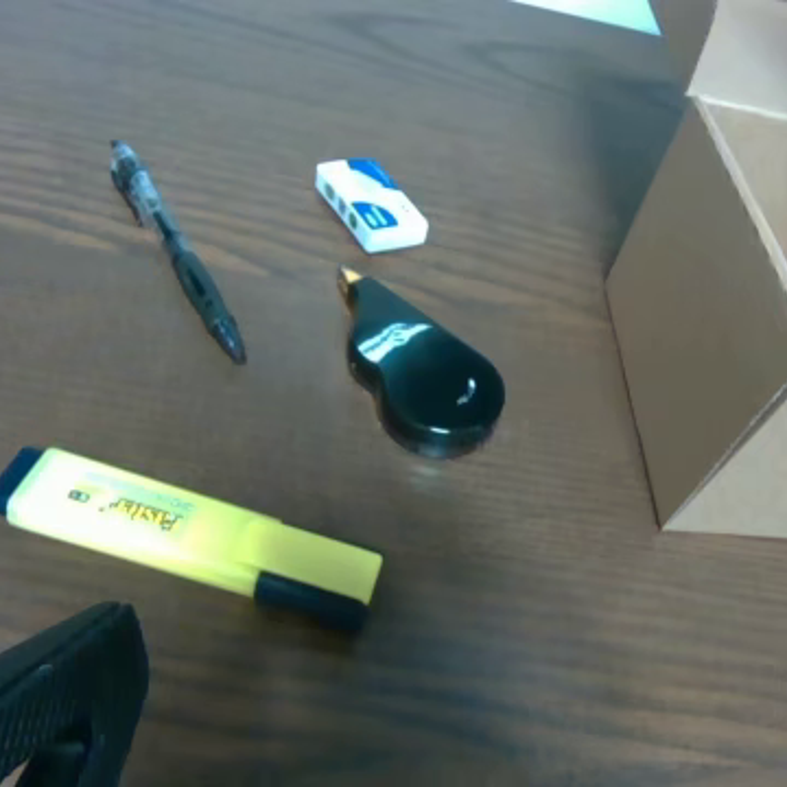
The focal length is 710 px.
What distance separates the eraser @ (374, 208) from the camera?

About 12.5 inches.

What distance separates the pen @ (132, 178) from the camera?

About 12.1 inches.

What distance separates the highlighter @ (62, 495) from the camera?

About 8.1 inches.

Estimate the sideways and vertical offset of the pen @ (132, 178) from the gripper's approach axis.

Left: 5.7 inches and up: 0.9 inches.

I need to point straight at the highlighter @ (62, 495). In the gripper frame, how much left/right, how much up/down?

Left: 4.6 inches and down: 1.8 inches.

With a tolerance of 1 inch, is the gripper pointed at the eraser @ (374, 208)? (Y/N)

N.

